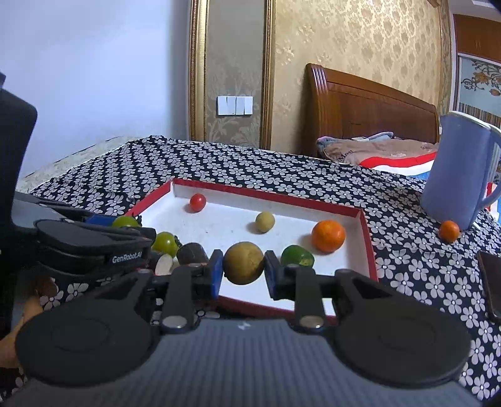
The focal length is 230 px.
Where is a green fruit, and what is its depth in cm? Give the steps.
Pixel: (293, 255)
Edges: (281, 255), (313, 256)
Size in the image = √((313 − 281)² + (256 − 255)²) = 32 px
Physical size ≈ 3.6 cm
Distance from the camera = focal length × physical size ÷ size in the image = 230 × 3.6 ÷ 32 = 25.9 cm
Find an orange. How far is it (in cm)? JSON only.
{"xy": [327, 234], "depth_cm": 27.5}
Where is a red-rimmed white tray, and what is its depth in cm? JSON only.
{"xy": [225, 222], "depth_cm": 34.4}
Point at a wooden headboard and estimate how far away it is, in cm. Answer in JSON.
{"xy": [347, 106], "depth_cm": 121.4}
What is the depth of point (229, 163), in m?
0.581
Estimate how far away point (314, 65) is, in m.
1.096
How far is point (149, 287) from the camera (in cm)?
7.9
